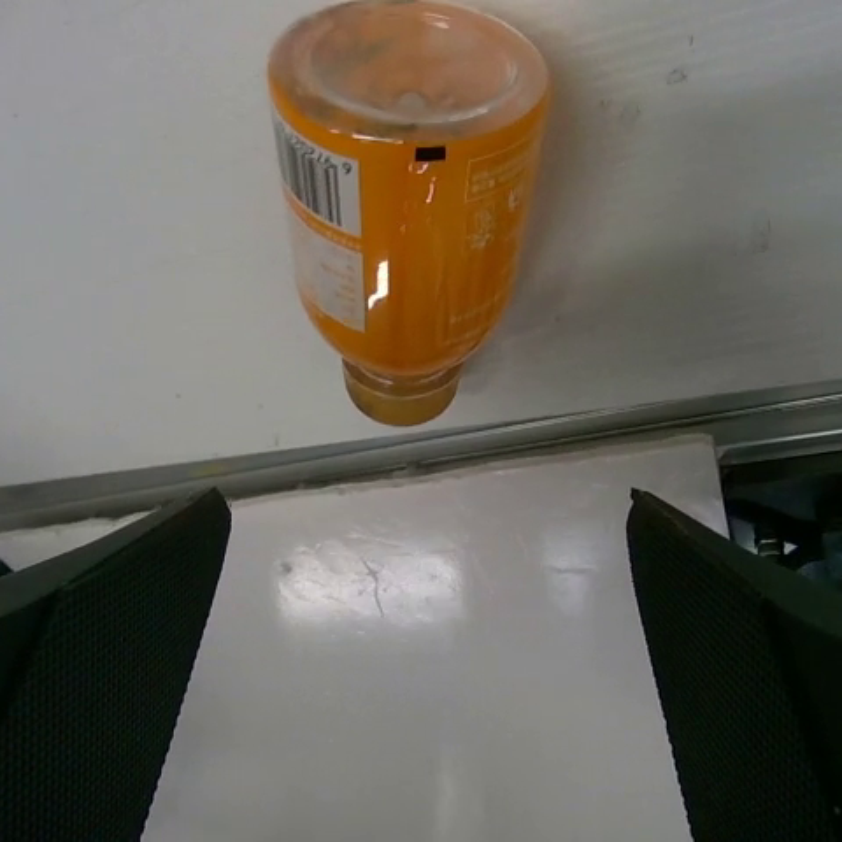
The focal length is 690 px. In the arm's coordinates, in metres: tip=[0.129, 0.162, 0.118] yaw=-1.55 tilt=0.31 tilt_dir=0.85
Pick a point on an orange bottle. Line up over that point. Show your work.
Orange bottle: pixel (411, 104)
Spot straight below the gripper: (513, 284)
Gap right in the image ~ -0.015 m
Gap up in the image ~ 0.070 m
Image right, in the arm's axes = (cos(yaw), sin(yaw)) = (cos(-1.55), sin(-1.55)) = (0.021, -1.000)
Image up, in the arm's axes = (-sin(yaw), cos(yaw)) = (1.000, 0.021)
Move = gap right * image right + gap up * image up = -0.015 * (0.021, -1.000) + 0.070 * (1.000, 0.021) = (0.070, 0.016) m
New position = tip + move = (0.129, 0.162) + (0.070, 0.016) = (0.199, 0.178) m
Distance to move = sqrt(0.070**2 + 0.016**2) = 0.072 m
Lined up before the move (within 0.02 m)? 0.072 >= 0.02, so no
